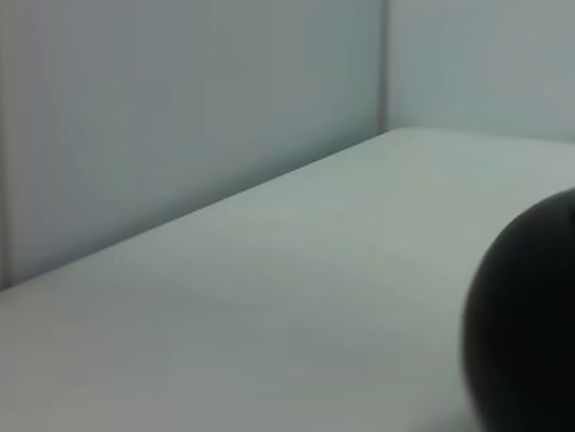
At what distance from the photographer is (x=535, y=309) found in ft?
1.051

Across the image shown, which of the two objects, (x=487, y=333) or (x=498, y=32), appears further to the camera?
(x=498, y=32)

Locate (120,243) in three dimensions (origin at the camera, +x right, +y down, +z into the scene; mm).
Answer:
(-92, 15, 614)

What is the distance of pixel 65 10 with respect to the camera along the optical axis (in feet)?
1.793

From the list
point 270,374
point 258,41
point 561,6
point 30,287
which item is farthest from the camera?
point 561,6

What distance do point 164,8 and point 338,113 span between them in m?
0.229

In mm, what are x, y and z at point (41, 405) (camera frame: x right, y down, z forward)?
(-91, 70, 418)

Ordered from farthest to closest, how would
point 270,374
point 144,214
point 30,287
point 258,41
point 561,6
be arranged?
point 561,6, point 258,41, point 144,214, point 30,287, point 270,374

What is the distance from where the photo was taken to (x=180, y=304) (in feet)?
1.693

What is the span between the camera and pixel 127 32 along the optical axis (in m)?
0.590

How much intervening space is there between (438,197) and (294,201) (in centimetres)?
8.7

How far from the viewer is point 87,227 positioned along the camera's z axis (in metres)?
0.588

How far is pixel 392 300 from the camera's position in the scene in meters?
0.518

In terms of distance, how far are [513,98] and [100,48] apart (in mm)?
371

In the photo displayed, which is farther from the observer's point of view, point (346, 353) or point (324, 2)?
point (324, 2)

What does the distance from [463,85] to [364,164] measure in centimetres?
13.2

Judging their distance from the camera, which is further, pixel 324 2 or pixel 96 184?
pixel 324 2

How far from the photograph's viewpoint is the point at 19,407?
0.418 metres

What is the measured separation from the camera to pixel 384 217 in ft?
2.120

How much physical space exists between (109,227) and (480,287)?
0.981 feet

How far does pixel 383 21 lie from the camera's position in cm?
85.5

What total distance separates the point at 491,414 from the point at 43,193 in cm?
29.1

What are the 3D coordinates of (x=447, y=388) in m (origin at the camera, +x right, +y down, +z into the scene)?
(0.060, 0.065, 0.427)
